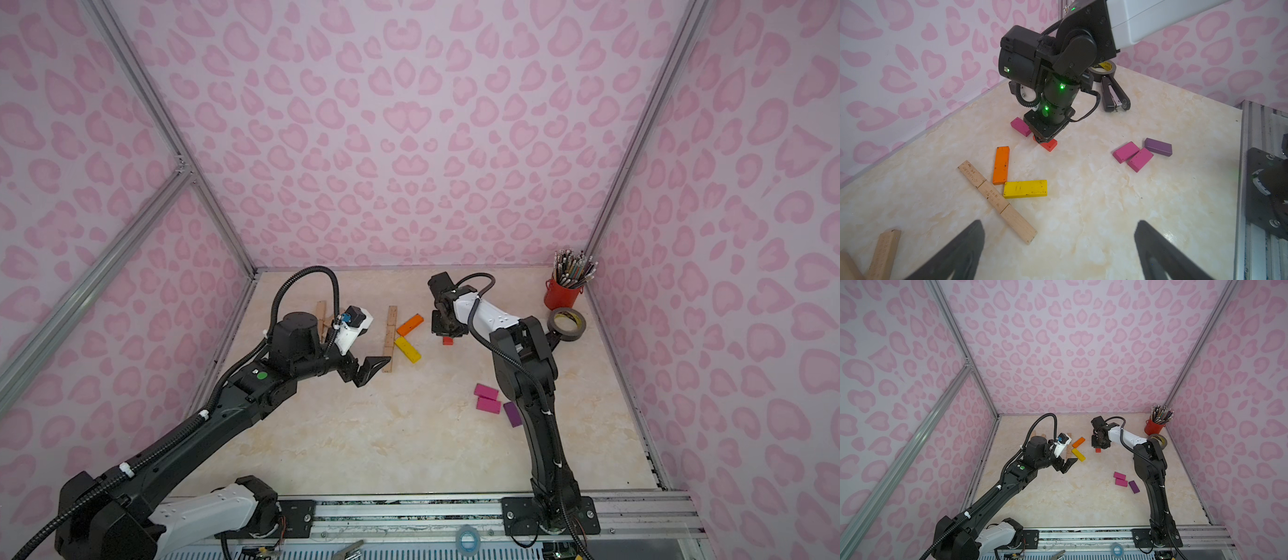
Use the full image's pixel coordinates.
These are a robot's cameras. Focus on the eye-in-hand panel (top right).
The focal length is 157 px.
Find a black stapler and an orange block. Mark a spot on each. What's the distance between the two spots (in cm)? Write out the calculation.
Black stapler: at (1114, 94), depth ≈ 49.0 cm
Orange block: at (1000, 165), depth ≈ 36.3 cm
Gap in the image plane ≈ 36.1 cm
Depth gap = 49.0 - 36.3 = 12.7 cm
Straight-line distance = √(gap in the image plane² + depth gap²) = √(36.1² + 12.7²) = 38.3 cm
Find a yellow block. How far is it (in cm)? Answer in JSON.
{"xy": [1026, 188], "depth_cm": 33.1}
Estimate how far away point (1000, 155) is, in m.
0.378
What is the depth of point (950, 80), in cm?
46.3
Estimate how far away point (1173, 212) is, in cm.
31.7
